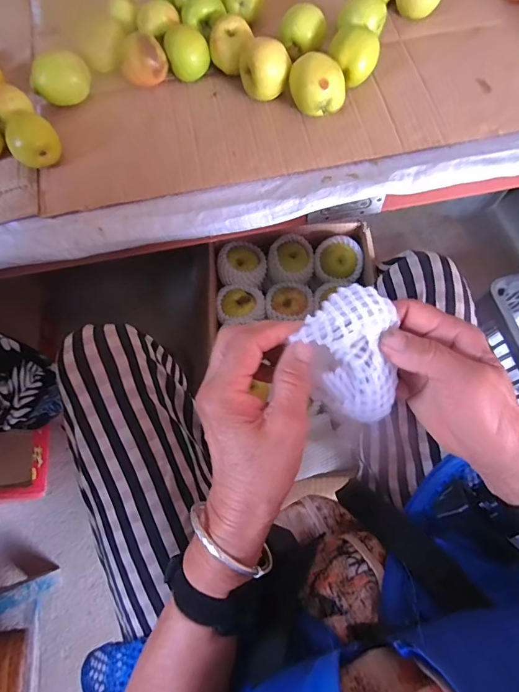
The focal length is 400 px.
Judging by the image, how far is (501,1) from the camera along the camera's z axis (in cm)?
61.2

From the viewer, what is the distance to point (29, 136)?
0.485m

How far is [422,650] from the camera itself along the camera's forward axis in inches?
7.77

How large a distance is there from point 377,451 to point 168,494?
0.219 m

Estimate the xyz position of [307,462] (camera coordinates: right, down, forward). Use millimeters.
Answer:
(63, 151, 525)

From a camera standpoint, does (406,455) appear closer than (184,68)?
Yes

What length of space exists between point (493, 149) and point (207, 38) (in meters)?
0.403

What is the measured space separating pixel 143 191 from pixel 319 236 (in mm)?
311

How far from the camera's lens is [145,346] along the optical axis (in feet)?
1.316

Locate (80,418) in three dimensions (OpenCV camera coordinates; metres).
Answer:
(-0.160, 0.065, 0.362)

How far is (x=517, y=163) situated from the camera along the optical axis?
488 millimetres

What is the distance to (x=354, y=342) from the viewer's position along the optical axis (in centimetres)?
27.0

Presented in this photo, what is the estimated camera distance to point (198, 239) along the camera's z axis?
0.496 metres

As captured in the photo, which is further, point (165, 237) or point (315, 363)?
point (165, 237)

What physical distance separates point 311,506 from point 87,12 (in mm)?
798

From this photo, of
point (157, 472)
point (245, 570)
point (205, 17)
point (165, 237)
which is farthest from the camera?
point (205, 17)

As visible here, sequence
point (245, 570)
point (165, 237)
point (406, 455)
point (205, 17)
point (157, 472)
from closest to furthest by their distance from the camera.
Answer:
1. point (245, 570)
2. point (157, 472)
3. point (406, 455)
4. point (165, 237)
5. point (205, 17)

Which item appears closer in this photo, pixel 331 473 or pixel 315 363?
pixel 315 363

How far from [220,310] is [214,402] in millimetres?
430

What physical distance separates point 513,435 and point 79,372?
13.53 inches

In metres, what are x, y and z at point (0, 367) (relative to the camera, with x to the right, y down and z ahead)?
(-0.315, 0.026, 0.492)

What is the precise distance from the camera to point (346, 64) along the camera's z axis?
20.20 inches

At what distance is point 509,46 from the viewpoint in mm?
573
